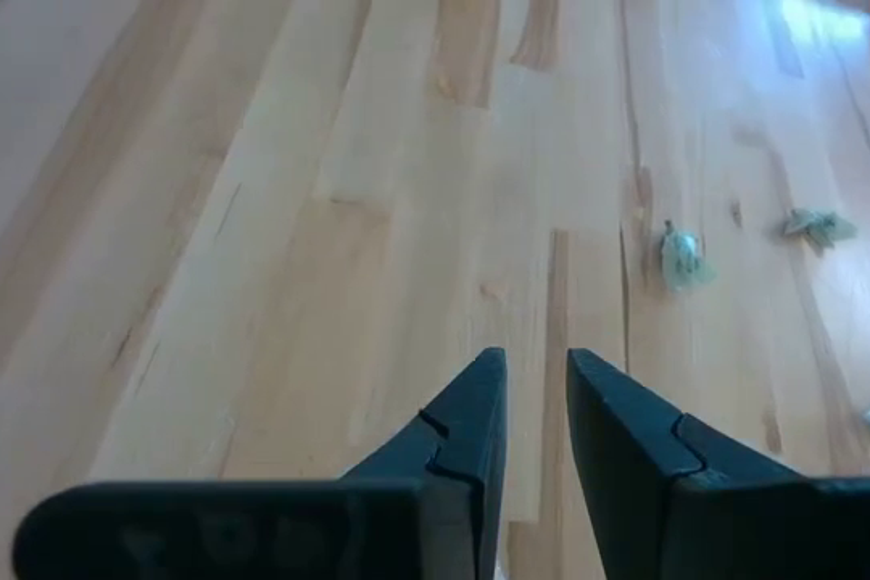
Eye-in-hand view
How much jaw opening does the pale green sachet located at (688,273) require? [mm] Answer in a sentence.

From the image, the width of the pale green sachet located at (688,273) is estimated at 22mm.

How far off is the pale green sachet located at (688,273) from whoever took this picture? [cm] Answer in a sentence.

Relative to the camera, the pale green sachet located at (688,273) sits at a depth of 29.6cm.

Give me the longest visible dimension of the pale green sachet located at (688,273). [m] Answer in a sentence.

In real life, the pale green sachet located at (688,273) is about 0.035m long.

